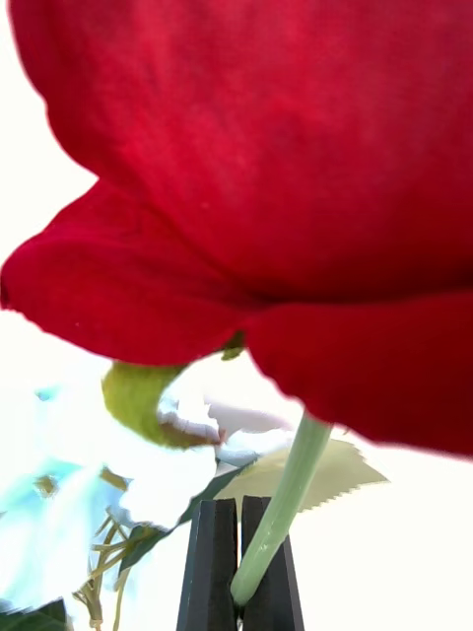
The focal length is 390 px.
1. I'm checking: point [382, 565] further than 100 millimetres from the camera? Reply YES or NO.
YES
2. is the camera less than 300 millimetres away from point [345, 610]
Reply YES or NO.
YES
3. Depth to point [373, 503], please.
about 191 millimetres
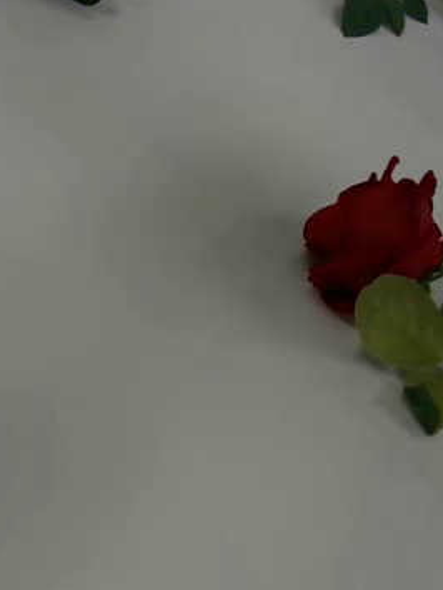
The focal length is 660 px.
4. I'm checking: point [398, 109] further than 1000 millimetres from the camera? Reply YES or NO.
NO
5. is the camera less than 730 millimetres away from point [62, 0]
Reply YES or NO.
YES
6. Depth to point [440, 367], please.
about 353 millimetres
